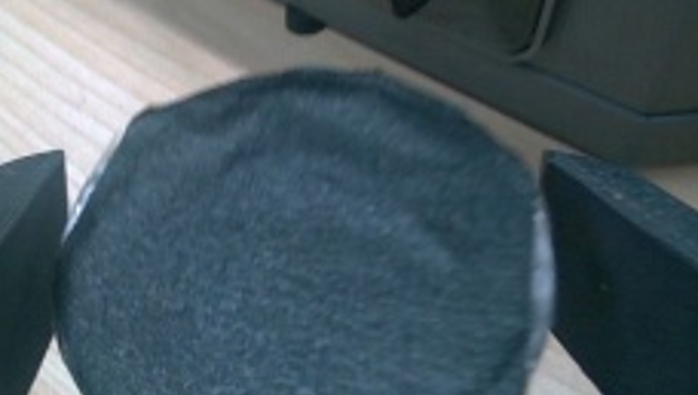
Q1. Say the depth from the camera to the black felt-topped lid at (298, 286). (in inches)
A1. I'd estimate 4.1 inches.

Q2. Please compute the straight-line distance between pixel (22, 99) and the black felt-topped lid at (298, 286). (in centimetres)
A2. I get 25.8 centimetres.

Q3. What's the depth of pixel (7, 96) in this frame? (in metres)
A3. Around 0.305 metres.

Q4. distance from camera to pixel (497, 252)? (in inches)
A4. Maybe 3.7 inches.

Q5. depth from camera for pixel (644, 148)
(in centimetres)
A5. 26.6 centimetres.

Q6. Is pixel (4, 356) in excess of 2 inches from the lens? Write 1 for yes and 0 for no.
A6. 1

